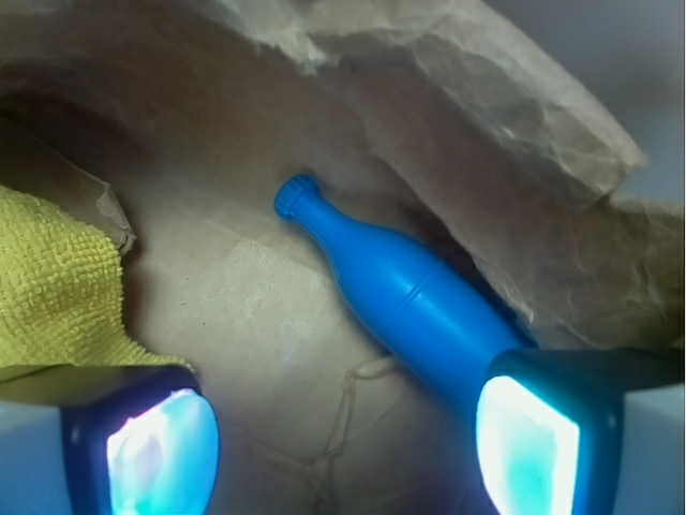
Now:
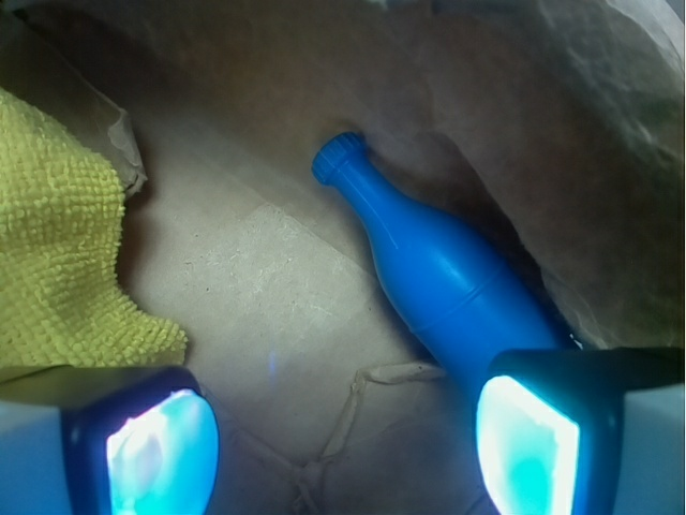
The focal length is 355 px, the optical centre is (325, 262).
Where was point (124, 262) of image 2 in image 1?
[128, 313]
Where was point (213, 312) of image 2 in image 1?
[212, 342]
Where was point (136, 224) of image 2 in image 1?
[133, 278]
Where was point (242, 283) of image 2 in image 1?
[233, 313]
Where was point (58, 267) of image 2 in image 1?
[76, 328]
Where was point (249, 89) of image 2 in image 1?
[211, 144]
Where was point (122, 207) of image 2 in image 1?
[120, 268]
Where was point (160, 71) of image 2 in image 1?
[131, 138]
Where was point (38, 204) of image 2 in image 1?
[51, 279]
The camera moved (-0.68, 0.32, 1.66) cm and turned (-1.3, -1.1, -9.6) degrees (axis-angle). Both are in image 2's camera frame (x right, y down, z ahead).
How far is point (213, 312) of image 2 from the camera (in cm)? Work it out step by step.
In image 1: (212, 342)
Lens distortion: small
Corrected for the turn = (212, 342) rotated by (1.3, 1.1, 9.6) degrees = (209, 314)
Parallax in x = 209 - 213 = -4 px, too small to triangulate
Depth ≈ 11.4 cm
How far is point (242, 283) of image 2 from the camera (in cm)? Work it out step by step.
In image 1: (233, 313)
Lens distortion: small
Corrected for the turn = (233, 313) rotated by (1.3, 1.1, 9.6) degrees = (234, 289)
Parallax in x = 234 - 242 = -8 px, too small to triangulate
Depth ≈ 11.6 cm
